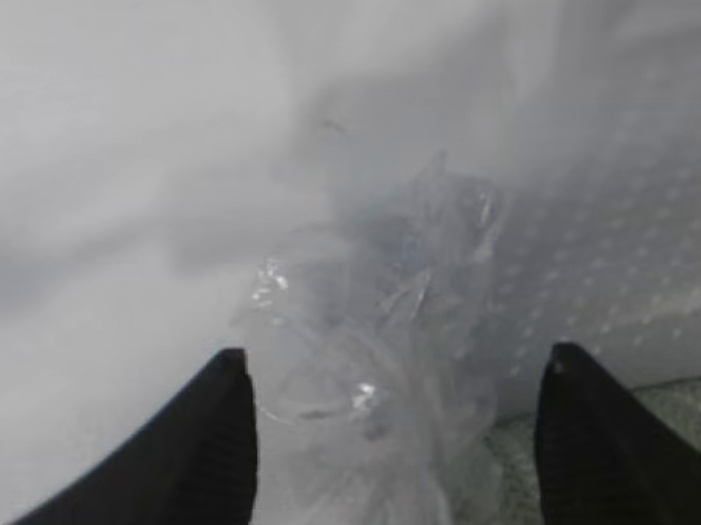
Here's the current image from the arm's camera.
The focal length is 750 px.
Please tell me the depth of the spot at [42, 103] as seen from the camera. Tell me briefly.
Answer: From the lens, the spot at [42, 103] is about 141 millimeters away.
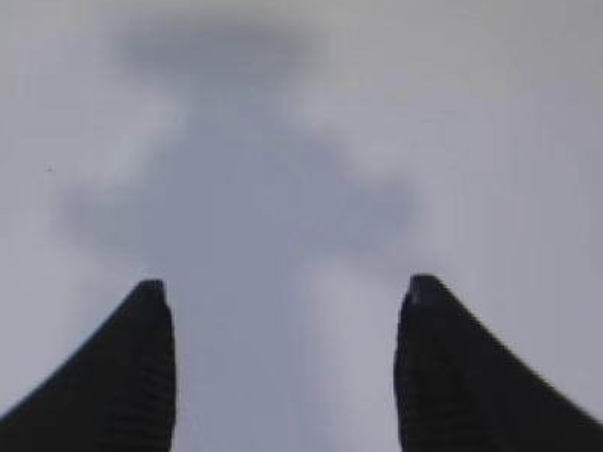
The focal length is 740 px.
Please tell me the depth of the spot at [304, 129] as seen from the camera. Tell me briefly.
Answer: From the lens, the spot at [304, 129] is about 383 millimeters away.
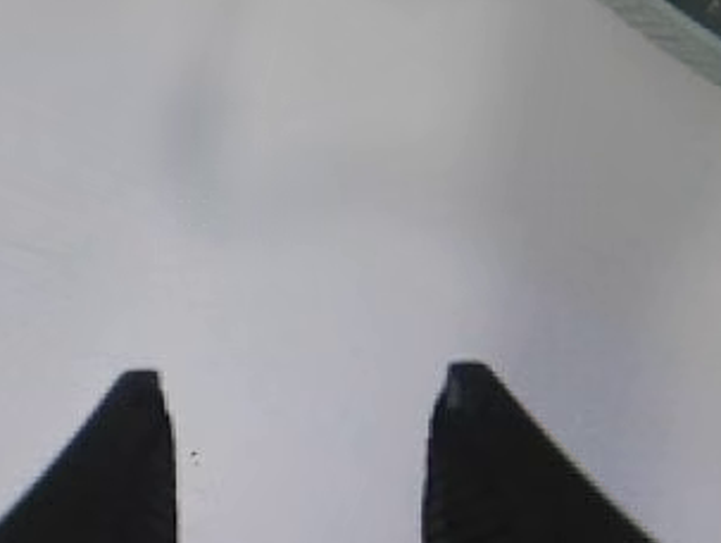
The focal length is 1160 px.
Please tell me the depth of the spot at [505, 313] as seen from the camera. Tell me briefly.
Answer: From the lens, the spot at [505, 313] is about 339 millimeters away.
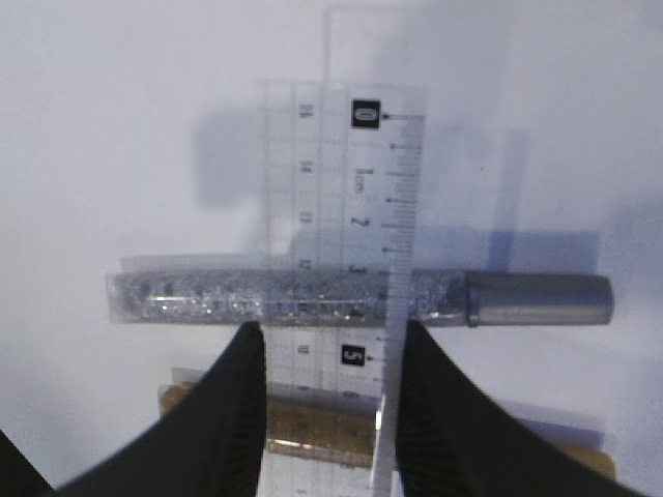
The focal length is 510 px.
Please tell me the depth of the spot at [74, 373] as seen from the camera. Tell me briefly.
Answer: From the lens, the spot at [74, 373] is about 169 millimeters away.
